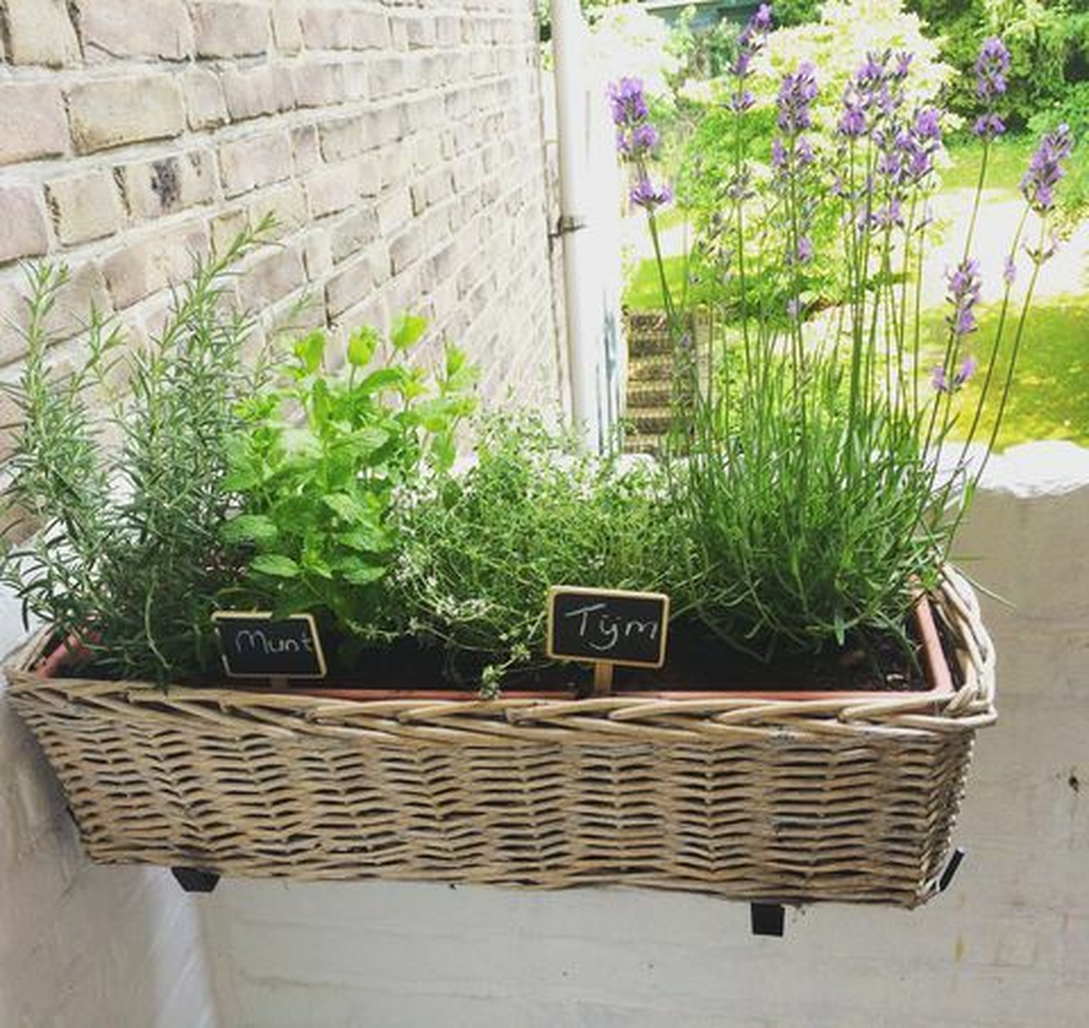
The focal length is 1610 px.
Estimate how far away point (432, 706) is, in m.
1.484
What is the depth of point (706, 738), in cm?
145.9
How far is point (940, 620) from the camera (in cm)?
161.8
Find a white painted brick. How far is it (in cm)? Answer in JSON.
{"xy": [125, 114], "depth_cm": 176.6}
